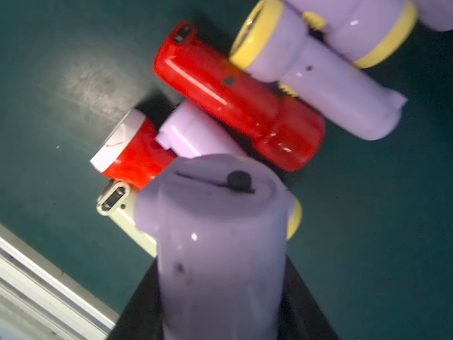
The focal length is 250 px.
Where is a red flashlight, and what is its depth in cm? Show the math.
Pixel: (284, 127)
Edge pixels: (163, 43), (315, 152)
Size in pixels = sqrt((315 - 163)^2 + (152 - 43)^2) = 187 px
True size: about 12.3 cm
Distance = focal length * true size / size in pixels = 250 * 12.3 / 187 = 16.4 cm
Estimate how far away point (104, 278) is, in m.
0.256
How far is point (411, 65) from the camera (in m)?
0.199
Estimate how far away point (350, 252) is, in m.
0.248
